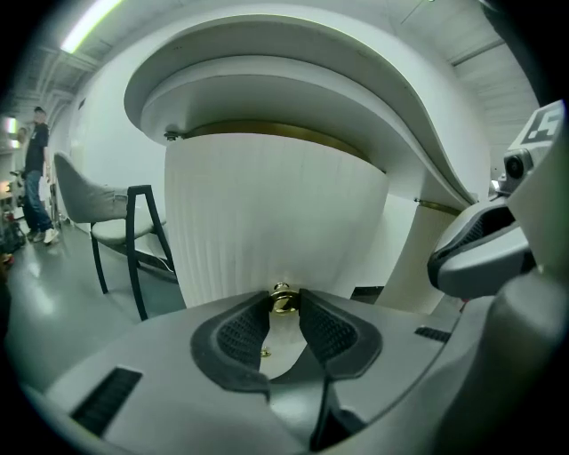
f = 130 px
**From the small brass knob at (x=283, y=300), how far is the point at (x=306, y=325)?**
30 mm.

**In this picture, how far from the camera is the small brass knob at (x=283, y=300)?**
107 mm.

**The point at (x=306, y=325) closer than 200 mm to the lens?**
Yes.

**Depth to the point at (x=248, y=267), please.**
113 mm.

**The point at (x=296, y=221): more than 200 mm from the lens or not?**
No.

